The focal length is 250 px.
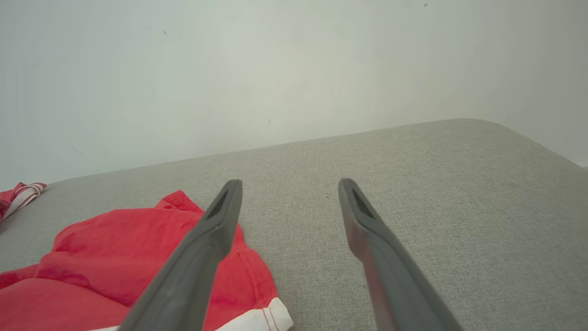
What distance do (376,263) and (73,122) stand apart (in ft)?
2.742

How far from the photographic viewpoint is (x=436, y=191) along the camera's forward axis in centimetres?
26.9

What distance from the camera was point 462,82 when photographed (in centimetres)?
54.0

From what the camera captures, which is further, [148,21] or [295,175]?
[148,21]

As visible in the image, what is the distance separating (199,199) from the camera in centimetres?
33.2

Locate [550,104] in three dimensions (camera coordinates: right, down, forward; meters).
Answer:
(0.619, -0.147, 0.548)

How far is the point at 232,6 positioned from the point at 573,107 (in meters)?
0.834

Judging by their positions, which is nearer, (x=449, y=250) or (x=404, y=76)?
(x=449, y=250)

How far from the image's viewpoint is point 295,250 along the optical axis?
0.234m

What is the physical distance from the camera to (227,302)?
0.613ft

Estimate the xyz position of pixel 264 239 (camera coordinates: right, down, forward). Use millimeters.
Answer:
(-29, 75, 251)

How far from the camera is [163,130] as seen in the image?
0.631 m

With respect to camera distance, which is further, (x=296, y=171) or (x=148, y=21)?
(x=148, y=21)

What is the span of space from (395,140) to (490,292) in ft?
0.855

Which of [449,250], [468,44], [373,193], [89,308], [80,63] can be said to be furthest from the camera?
[80,63]

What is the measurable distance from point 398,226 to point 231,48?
1.617 feet

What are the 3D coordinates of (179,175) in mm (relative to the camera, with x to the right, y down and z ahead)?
(-191, 17, 412)

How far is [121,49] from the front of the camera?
54.0cm

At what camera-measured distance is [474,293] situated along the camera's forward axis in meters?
0.175

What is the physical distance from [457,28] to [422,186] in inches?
16.69

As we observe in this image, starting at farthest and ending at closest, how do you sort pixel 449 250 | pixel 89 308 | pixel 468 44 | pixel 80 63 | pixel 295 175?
pixel 80 63, pixel 468 44, pixel 295 175, pixel 449 250, pixel 89 308

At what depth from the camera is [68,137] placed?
0.654m

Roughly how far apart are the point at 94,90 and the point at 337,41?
59.2cm
